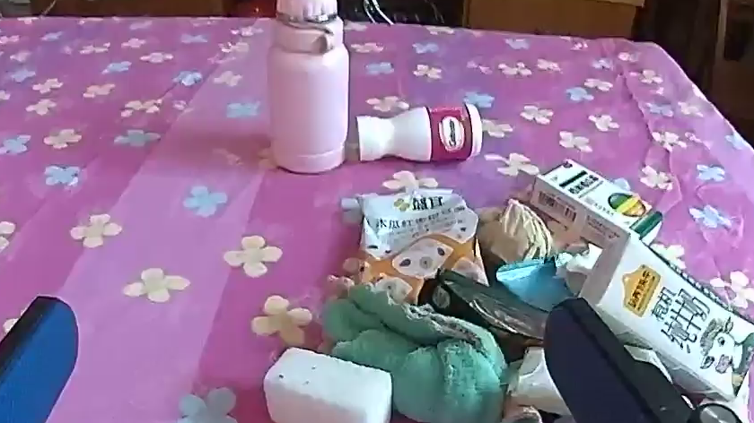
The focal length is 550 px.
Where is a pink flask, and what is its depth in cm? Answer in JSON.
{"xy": [305, 57], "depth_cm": 43.0}
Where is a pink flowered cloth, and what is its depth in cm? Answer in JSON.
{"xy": [85, 162], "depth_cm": 49.8}
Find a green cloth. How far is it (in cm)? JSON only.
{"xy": [444, 365], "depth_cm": 24.6}
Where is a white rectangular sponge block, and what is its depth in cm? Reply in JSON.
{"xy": [325, 401], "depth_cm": 23.9}
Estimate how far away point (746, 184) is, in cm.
44.5
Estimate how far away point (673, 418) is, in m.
0.063
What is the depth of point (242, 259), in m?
0.384
